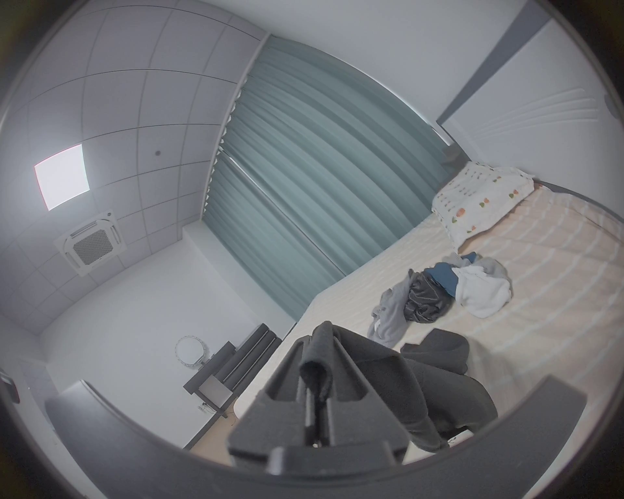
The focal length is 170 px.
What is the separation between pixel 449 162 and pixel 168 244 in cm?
434.9

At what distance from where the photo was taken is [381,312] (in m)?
0.585

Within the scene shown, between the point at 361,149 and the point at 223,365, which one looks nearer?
the point at 361,149

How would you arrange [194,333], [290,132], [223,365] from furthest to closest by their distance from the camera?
1. [194,333]
2. [223,365]
3. [290,132]

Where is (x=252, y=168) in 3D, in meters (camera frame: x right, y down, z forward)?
(-0.773, -1.063, 1.994)

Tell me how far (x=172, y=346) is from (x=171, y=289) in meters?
0.991

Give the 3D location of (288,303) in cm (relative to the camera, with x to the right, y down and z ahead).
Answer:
(-42.0, 97.1, 294.9)

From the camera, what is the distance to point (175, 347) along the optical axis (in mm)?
1998

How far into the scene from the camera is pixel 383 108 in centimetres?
110.5

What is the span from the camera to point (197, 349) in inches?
85.75

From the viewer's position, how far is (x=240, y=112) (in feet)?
5.500

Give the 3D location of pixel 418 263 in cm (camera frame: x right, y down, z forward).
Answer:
(54.2, 6.7, 76.7)

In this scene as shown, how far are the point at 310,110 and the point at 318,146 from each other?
38.2cm

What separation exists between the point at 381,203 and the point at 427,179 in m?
0.473

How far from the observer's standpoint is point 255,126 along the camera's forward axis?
66.54 inches

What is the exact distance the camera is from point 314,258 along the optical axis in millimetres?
2183

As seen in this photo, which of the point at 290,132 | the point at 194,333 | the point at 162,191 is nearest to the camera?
the point at 290,132

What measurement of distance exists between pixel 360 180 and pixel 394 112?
689 millimetres

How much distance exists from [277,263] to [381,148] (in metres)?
2.057

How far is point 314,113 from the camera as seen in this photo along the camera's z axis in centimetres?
137.4

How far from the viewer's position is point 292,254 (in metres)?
2.343

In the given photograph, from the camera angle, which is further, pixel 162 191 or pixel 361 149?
pixel 162 191

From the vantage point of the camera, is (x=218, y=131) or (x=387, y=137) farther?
(x=218, y=131)
